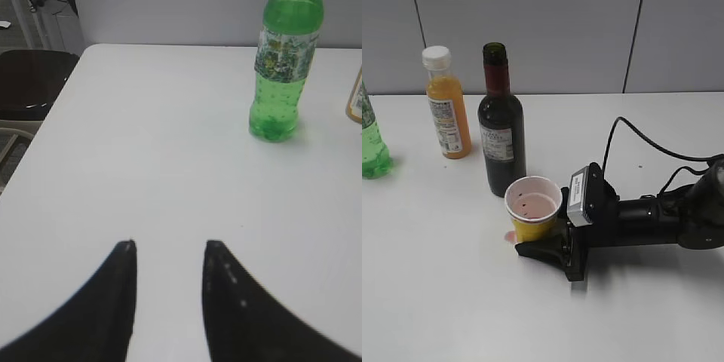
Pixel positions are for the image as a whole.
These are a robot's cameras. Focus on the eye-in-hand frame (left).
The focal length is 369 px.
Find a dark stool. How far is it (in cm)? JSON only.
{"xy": [17, 90], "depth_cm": 86.5}
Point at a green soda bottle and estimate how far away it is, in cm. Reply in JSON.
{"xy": [281, 72], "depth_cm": 40.3}
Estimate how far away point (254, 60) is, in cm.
60.9
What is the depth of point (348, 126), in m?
0.49
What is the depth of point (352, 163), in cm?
44.4
